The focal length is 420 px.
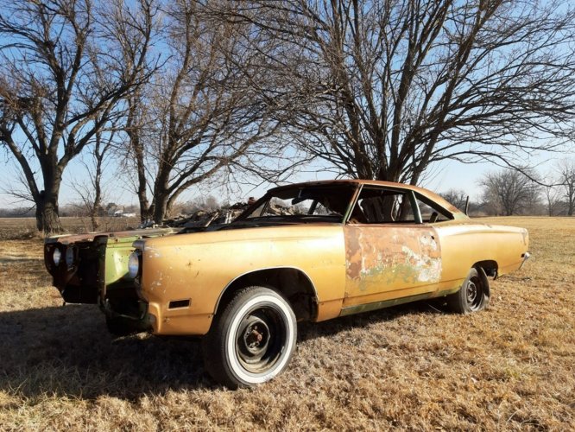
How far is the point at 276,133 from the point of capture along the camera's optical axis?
7.63 meters

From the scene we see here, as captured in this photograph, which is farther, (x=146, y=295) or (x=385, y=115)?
(x=385, y=115)

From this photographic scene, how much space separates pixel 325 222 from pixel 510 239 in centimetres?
282

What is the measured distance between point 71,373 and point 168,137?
10287 mm

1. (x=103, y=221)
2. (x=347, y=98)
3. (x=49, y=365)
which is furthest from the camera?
(x=103, y=221)

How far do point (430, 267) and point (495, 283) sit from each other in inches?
126

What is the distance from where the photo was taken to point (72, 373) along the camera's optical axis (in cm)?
301

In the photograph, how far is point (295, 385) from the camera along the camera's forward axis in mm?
2854

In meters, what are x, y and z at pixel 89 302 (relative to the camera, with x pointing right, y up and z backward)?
(-1.60, -0.70, -3.41)

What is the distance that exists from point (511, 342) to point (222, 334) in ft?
8.57

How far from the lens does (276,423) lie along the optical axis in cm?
238

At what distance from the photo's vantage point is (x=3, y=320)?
4.54 m

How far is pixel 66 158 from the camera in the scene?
18562 mm

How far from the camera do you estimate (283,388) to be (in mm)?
2812

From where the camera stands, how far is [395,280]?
374 cm

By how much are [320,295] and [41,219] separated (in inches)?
712

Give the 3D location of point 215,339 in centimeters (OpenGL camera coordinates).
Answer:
(-46, -78, -266)

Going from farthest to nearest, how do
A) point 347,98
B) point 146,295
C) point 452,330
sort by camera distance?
point 347,98
point 452,330
point 146,295

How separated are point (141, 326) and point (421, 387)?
1.87 m

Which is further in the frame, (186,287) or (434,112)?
(434,112)

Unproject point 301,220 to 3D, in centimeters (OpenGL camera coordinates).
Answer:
(13, -4, -387)

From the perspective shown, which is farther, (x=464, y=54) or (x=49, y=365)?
(x=464, y=54)

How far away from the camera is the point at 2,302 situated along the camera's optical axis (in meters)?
5.39
